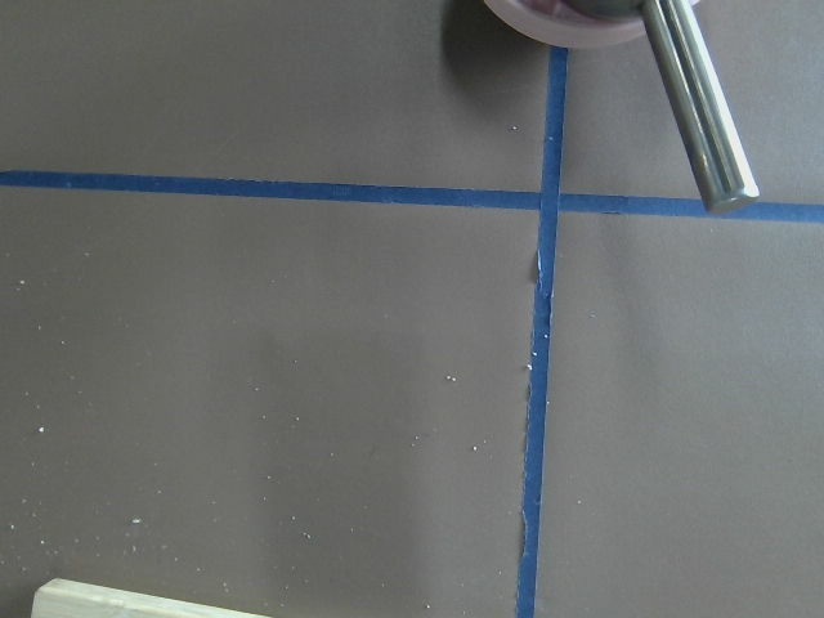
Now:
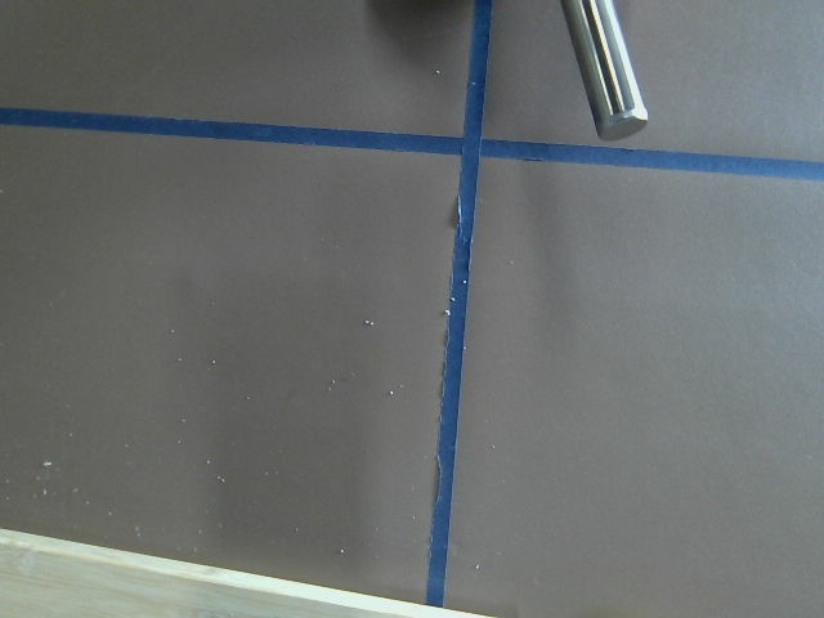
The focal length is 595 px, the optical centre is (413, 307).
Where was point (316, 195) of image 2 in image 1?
[395, 252]
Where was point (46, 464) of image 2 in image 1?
[136, 521]
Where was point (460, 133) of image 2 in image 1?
[538, 188]
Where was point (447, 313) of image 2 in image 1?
[529, 368]
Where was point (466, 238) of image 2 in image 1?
[547, 293]
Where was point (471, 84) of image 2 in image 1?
[548, 139]
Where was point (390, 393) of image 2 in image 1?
[473, 448]
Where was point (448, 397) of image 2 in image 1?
[532, 452]
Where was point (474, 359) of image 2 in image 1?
[557, 414]
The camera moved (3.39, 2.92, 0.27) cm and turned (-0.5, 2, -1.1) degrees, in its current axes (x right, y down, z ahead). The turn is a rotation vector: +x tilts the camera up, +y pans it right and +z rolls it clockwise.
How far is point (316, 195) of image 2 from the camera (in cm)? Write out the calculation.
Same point in image 1: (395, 252)
Lens distortion: small
Corrected for the turn = (395, 252) rotated by (0.5, -2, 1.1) degrees = (375, 246)
Shift in x = 375 - 316 = 59 px
Pixels from centre = 375 - 413 = -38 px
Depth = (focal length × move right - pixels from centre × move ahead) / shift = (595 × 3.39 - (-38) × 0.27) / 59 = (2017.05 - (-10.26)) / 59 = 2027.31 / 59 = 34.4 cm
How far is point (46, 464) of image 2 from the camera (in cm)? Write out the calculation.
Same point in image 1: (136, 521)
Lens distortion: small
Corrected for the turn = (136, 521) rotated by (0.5, -2, 1.1) degrees = (107, 513)
Shift in x = 107 - 46 = 61 px
Pixels from centre = 107 - 413 = -306 px
Depth = (focal length × move right - pixels from centre × move ahead) / shift = (595 × 3.39 - (-306) × 0.27) / 61 = (2017.05 - (-82.62)) / 61 = 2099.67 / 61 = 34.4 cm
